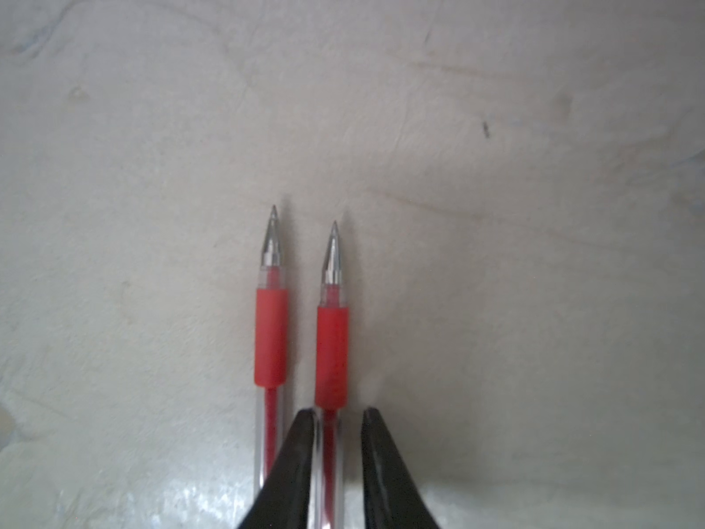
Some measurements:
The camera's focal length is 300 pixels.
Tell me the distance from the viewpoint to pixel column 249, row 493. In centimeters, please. The camera is 10.4 centimetres from pixel column 249, row 493.
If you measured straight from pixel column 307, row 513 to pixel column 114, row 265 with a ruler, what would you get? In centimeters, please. Somewhere around 10.6 centimetres.
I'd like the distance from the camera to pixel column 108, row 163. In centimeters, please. I'd say 11.0 centimetres.
